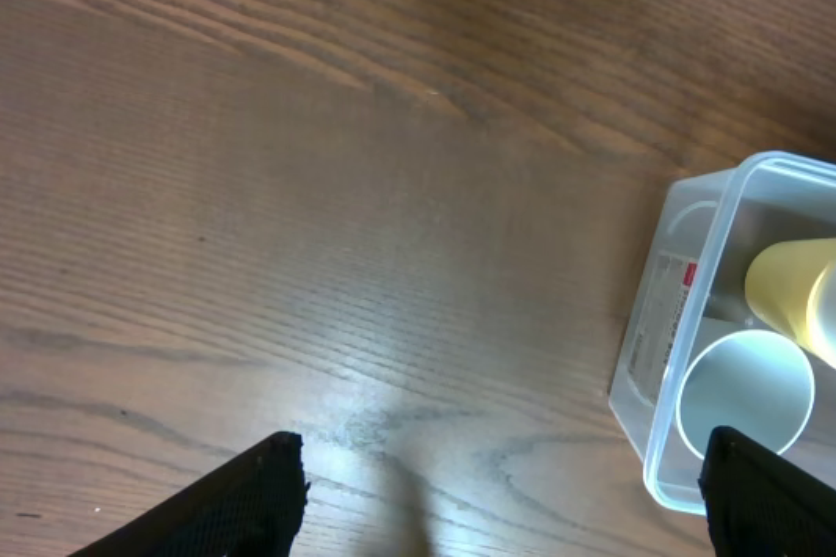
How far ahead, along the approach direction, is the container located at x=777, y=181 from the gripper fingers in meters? 0.184
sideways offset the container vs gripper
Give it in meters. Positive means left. -0.146
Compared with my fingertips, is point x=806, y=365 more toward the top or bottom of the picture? top
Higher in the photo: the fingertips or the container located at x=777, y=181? the container located at x=777, y=181
